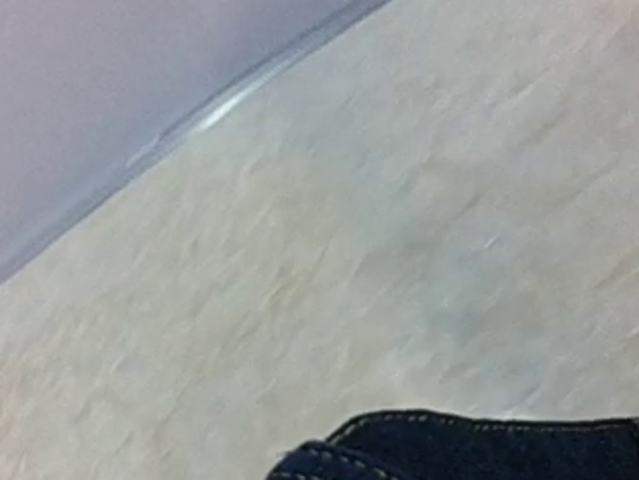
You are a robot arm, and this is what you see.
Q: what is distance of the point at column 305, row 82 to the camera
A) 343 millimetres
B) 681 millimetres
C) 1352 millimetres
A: B) 681 millimetres
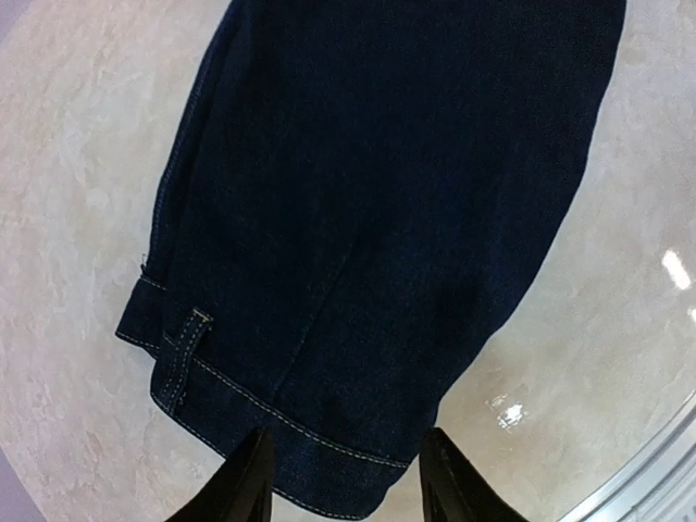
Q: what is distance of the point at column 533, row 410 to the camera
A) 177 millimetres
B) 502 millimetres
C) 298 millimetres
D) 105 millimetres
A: A) 177 millimetres
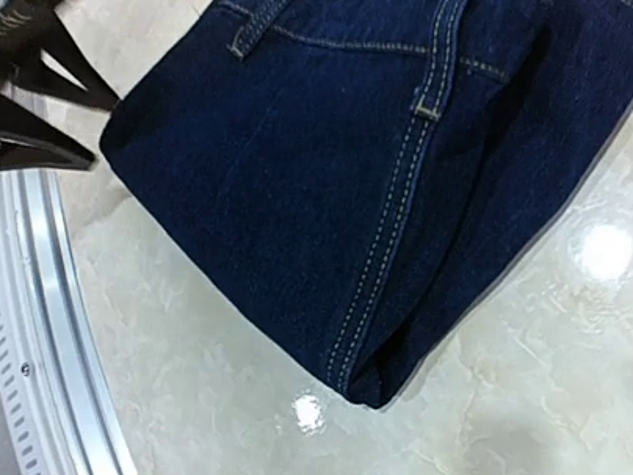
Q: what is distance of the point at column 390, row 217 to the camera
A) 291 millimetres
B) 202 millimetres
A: B) 202 millimetres
